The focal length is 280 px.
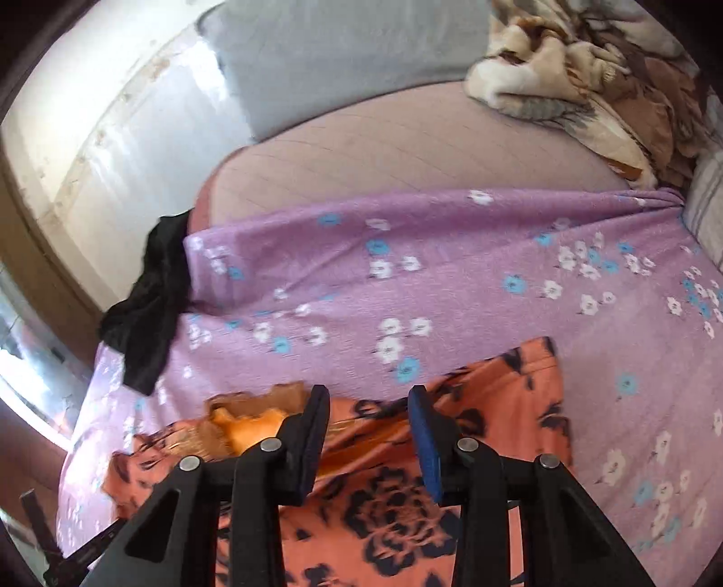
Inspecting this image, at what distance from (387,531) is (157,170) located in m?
1.704

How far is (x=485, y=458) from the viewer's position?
6.7cm

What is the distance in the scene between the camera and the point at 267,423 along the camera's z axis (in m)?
0.225

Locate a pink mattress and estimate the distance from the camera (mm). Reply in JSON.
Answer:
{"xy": [407, 153], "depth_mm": 275}

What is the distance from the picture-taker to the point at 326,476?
0.165 metres

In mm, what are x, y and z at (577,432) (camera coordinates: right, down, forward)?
(151, 81, 144)

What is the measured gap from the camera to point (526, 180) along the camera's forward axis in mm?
244

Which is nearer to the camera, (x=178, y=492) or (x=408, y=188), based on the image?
(x=178, y=492)

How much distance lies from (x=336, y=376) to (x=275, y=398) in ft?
0.196

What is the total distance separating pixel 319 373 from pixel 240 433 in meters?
0.097

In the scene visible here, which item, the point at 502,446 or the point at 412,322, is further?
the point at 412,322

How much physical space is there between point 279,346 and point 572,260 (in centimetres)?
33.4

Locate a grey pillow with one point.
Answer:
(338, 58)

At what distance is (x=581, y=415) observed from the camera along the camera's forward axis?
15.0 centimetres

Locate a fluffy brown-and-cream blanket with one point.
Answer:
[587, 67]

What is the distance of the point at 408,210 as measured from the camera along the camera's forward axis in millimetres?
286

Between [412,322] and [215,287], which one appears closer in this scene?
[412,322]

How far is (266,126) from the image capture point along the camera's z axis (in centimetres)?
36.2

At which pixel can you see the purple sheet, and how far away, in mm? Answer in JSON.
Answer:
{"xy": [451, 280], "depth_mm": 268}

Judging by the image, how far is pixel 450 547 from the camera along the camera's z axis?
0.375ft

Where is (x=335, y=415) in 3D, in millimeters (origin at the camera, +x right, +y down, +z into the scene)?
(-24, 76, 207)
